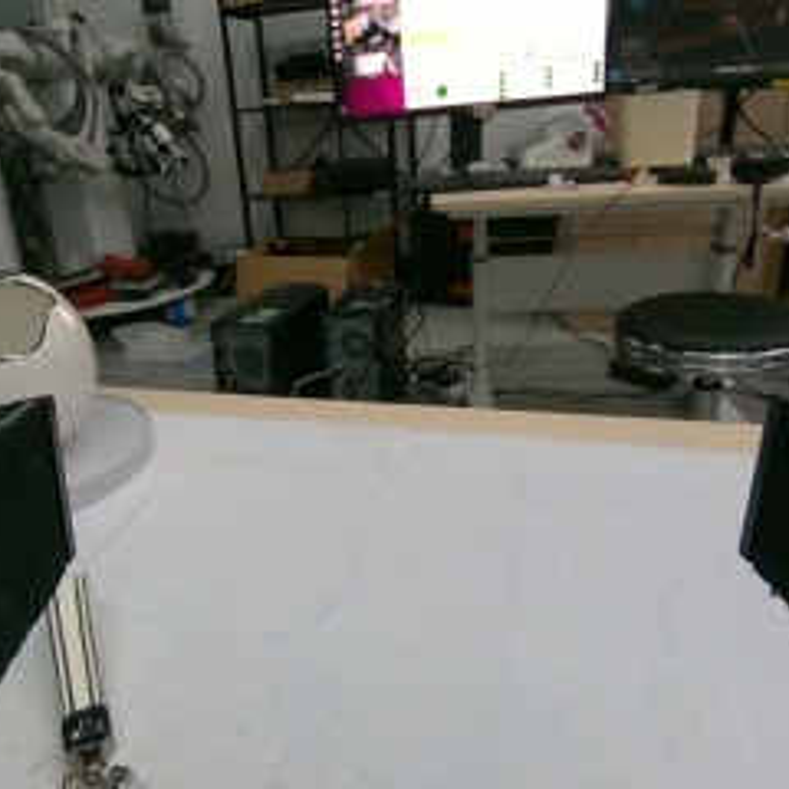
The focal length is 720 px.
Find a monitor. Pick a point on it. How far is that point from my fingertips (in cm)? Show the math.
Where the fingertips would meet: at (385, 435), depth: about 11.2 cm
Monitor: at (432, 57), depth: about 159.1 cm
Forward = object depth - fingertip depth = 159.1 - 11.2 = 147.9 cm
Right of the fingertips: about 22.1 cm
Down from the fingertips: about -75.6 cm
Distance = sqrt(forward^2 + right^2 + down^2) = sqrt(147.9^2 + 22.1^2 + (-75.6)^2) = 167.6 cm
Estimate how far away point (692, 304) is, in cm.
130.0
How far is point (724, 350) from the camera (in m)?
1.127
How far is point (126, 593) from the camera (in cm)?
32.5
